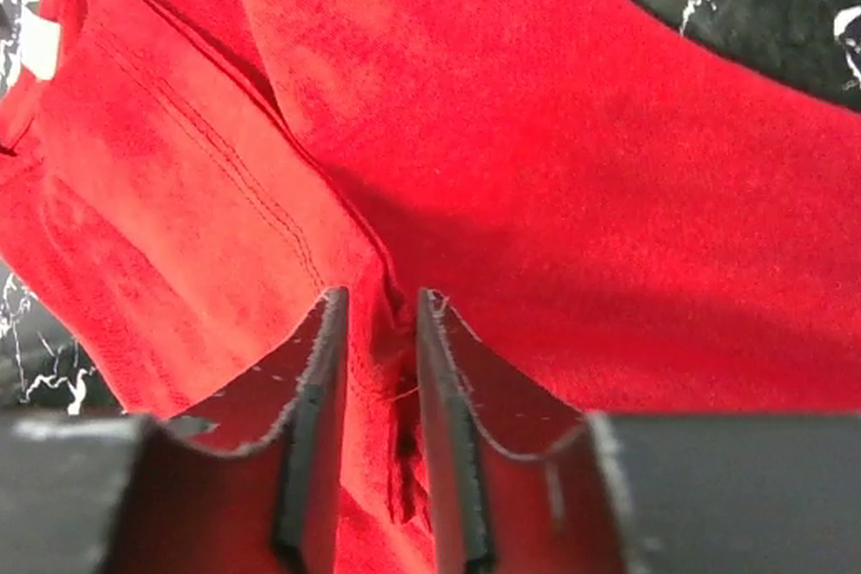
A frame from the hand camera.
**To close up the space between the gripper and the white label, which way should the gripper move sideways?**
left

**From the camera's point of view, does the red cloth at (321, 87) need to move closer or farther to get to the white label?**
farther

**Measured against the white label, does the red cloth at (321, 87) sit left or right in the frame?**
right

